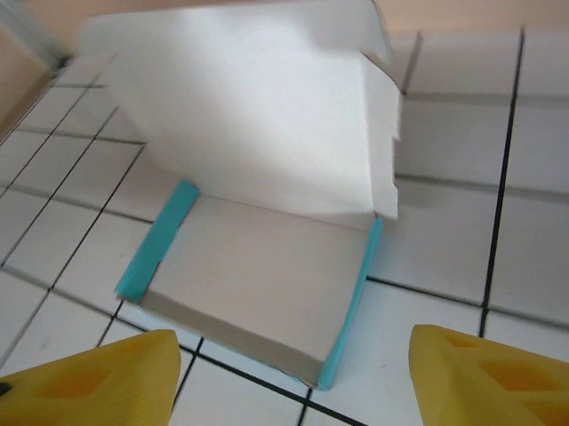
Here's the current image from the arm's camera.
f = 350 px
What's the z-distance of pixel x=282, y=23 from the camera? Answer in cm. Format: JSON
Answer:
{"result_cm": 17.9}
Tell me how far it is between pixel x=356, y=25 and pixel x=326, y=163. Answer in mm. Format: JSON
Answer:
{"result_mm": 101}
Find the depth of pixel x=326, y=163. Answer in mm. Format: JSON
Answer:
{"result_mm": 249}
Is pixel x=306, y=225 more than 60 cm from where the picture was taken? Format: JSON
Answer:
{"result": false}
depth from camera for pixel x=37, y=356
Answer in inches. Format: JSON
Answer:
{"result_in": 13.2}
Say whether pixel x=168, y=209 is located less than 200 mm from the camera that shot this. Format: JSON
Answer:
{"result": false}
